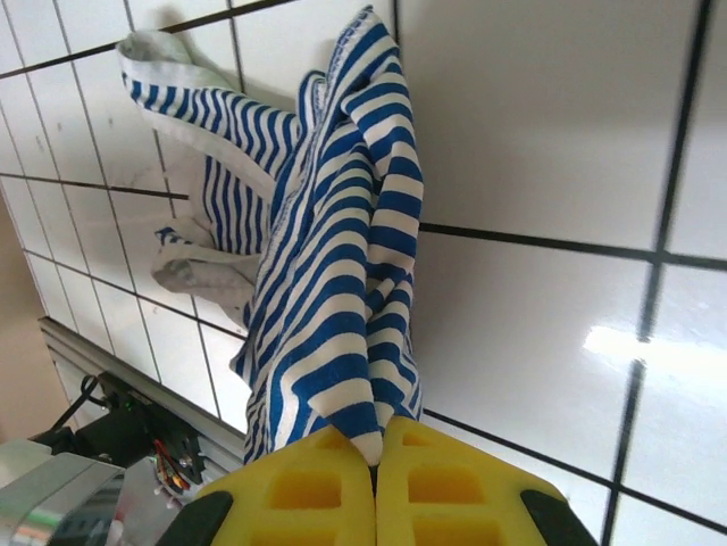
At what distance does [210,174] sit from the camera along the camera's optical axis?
0.275 meters

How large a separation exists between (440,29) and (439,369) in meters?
0.148

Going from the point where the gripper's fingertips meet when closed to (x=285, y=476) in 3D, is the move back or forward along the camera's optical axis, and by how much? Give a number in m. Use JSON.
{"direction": "back", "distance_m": 0.023}

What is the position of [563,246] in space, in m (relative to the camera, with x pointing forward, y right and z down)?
(0.164, 0.074, -0.012)

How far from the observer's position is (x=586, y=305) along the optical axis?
16.6 cm

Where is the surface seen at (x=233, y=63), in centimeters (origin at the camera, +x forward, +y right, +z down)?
(23.7, -6.9, -11.4)

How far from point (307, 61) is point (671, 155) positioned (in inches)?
6.03

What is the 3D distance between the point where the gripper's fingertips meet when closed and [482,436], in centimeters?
14.3

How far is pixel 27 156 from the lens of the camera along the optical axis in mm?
470

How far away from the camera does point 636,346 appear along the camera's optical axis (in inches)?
6.31

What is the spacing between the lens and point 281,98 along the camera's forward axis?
8.84 inches

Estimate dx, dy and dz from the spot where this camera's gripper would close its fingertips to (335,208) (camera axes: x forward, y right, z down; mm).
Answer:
(20, -9, -52)

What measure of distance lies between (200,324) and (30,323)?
480 millimetres

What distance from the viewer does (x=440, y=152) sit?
0.597 ft

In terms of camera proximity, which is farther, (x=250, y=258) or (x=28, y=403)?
(x=28, y=403)

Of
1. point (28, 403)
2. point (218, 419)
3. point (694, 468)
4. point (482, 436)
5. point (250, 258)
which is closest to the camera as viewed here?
point (694, 468)

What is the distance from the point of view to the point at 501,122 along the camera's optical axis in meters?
0.163

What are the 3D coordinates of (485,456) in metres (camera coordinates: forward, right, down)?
(0.073, 0.020, 0.029)

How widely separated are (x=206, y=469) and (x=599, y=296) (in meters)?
0.424

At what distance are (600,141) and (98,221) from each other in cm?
42.0

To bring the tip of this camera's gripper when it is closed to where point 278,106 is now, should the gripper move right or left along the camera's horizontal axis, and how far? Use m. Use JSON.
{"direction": "left", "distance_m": 0.045}

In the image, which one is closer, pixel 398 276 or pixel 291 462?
pixel 291 462

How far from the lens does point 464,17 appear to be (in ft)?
0.520

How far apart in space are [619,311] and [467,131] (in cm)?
8.7

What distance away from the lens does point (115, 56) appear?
304 millimetres

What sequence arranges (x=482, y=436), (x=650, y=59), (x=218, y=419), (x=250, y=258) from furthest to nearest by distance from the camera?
(x=218, y=419)
(x=250, y=258)
(x=482, y=436)
(x=650, y=59)

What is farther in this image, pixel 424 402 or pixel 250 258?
pixel 250 258
